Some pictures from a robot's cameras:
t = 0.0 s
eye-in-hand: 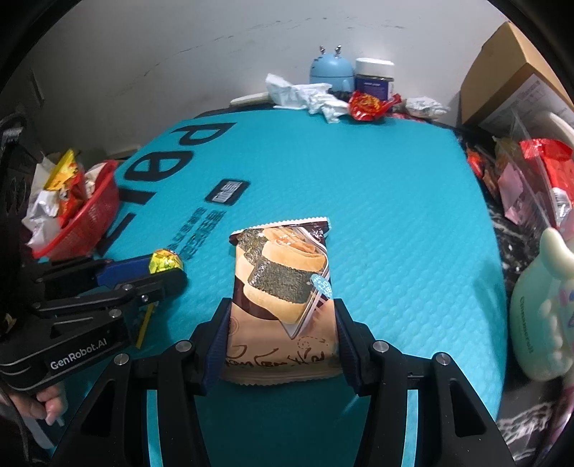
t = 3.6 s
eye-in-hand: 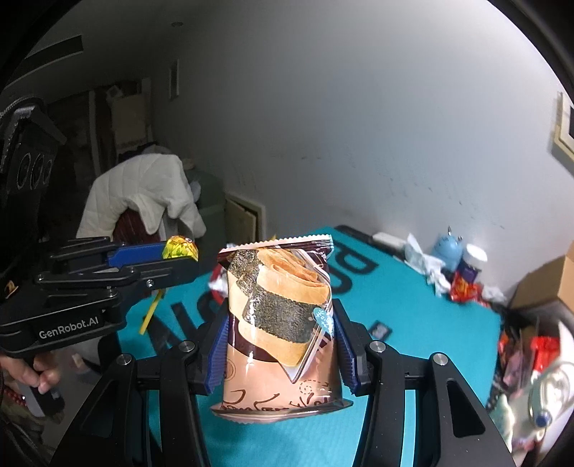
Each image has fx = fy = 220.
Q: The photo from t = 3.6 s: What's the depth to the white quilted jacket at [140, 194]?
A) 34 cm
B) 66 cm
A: B)
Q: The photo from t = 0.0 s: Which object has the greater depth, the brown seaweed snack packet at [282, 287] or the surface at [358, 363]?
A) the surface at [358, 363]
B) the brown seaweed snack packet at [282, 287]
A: B)
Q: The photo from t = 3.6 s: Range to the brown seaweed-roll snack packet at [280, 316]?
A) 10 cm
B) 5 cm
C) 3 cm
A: A)
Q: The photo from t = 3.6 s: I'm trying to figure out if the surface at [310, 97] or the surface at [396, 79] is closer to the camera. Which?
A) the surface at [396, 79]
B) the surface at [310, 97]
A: A)
